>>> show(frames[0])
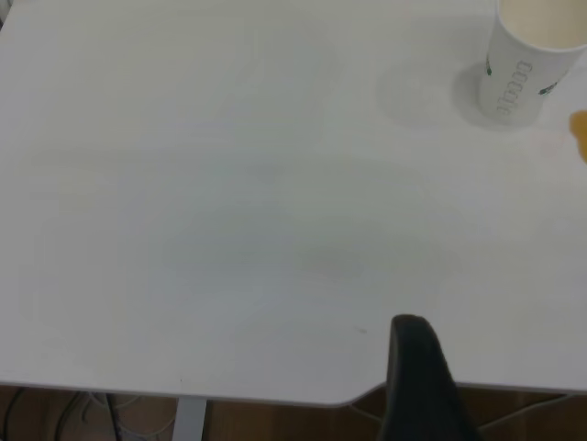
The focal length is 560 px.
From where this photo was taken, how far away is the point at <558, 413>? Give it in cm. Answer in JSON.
{"answer_cm": 118.3}

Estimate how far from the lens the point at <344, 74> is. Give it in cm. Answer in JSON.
{"answer_cm": 58.5}

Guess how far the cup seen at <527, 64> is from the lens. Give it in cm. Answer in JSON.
{"answer_cm": 46.2}

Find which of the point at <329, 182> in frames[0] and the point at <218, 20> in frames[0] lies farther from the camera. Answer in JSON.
{"answer": "point at <218, 20> in frames[0]"}

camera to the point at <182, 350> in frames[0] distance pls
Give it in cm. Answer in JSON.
{"answer_cm": 45.8}

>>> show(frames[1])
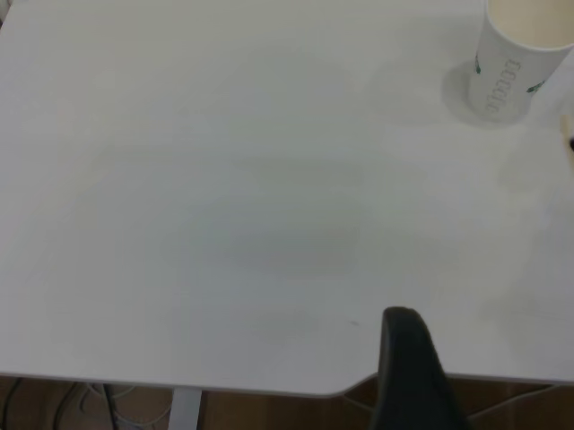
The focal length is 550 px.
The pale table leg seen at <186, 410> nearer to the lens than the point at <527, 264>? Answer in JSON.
{"answer": false}

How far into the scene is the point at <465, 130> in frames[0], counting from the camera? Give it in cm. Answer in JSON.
{"answer_cm": 55.2}

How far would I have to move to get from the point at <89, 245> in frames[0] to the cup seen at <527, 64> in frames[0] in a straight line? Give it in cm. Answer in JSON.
{"answer_cm": 40.2}

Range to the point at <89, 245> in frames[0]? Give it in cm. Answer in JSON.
{"answer_cm": 50.0}

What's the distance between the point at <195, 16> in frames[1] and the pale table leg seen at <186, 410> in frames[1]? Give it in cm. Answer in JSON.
{"answer_cm": 87.1}

